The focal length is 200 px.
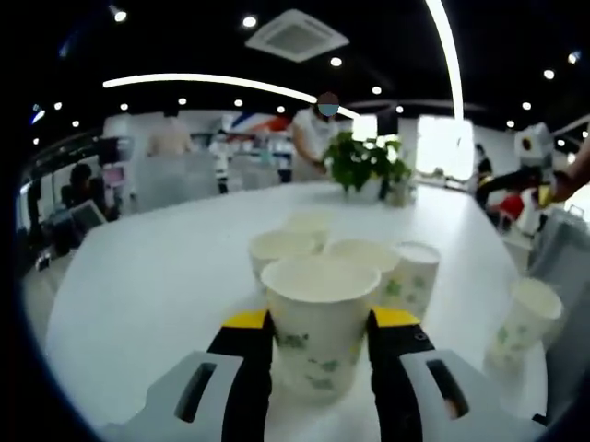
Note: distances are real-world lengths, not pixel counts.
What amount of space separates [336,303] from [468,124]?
5872 millimetres

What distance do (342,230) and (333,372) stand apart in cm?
41.6

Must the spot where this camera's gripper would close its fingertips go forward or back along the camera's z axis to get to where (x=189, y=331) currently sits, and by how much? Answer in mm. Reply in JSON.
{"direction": "forward", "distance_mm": 42}

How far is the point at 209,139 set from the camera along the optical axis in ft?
13.714

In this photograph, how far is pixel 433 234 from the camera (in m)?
0.476

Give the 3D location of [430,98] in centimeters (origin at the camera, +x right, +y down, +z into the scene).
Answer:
(267.7, -296.1, 325.0)

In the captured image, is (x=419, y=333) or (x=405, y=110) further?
(x=405, y=110)

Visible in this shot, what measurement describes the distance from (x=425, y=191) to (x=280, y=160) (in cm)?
481.8

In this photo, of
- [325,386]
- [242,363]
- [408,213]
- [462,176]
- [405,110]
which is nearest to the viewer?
[242,363]

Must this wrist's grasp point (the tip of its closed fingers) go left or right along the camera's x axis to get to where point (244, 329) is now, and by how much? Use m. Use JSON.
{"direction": "left", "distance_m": 0.032}

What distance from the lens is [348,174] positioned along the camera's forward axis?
744 mm

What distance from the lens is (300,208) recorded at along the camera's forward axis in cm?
69.8

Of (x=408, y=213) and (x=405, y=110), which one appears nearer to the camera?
(x=408, y=213)

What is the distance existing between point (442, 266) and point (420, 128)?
5.608 metres

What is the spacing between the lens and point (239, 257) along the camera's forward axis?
344mm

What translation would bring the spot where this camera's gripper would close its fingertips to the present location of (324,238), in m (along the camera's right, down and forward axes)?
(0.015, -0.035, 0.125)

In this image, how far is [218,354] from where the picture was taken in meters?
0.062

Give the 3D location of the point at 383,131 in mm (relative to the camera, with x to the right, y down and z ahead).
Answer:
(810, -1130, 2035)

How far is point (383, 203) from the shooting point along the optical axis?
0.819 metres

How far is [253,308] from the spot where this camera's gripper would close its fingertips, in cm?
13.2

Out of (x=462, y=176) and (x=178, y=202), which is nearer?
(x=178, y=202)

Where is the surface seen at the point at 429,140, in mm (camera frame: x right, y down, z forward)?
(3113, -2344, 4313)

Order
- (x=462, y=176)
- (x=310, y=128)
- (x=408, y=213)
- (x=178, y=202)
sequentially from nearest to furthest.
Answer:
(x=408, y=213)
(x=178, y=202)
(x=310, y=128)
(x=462, y=176)

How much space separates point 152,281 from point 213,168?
2.795 ft

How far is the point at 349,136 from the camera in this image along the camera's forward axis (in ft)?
2.537

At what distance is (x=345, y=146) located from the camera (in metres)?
0.702

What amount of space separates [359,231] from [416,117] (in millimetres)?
5653
